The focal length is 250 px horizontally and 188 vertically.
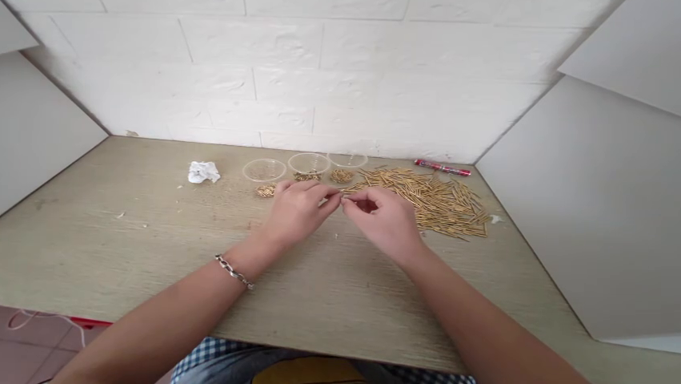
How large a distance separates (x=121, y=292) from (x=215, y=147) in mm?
366

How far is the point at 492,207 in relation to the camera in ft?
1.555

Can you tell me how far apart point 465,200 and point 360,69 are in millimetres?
325

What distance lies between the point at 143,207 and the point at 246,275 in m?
0.247

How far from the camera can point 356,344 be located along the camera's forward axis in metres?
0.280

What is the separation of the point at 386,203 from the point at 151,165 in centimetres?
44.0

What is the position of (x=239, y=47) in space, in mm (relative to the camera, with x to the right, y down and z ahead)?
(-146, -277, 331)

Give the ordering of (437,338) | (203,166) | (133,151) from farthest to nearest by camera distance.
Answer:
(133,151) > (203,166) > (437,338)

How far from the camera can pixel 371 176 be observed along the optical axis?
1.597 ft

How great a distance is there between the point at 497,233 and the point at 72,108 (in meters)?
0.976

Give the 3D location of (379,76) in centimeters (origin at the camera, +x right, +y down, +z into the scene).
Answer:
(5.8, -22.9, 38.5)

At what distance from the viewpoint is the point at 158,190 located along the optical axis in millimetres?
386

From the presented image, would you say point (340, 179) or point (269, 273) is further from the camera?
point (340, 179)

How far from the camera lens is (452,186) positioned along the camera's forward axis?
499mm

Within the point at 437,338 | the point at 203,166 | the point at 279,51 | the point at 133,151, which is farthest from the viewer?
the point at 133,151

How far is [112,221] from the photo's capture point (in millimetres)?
331

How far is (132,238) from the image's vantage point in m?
0.317

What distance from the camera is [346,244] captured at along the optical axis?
1.200 feet

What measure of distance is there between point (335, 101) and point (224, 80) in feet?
0.626

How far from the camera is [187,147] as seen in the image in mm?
486

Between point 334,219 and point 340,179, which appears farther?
point 340,179

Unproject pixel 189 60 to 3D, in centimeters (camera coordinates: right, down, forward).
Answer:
(-23.5, -27.1, 34.4)
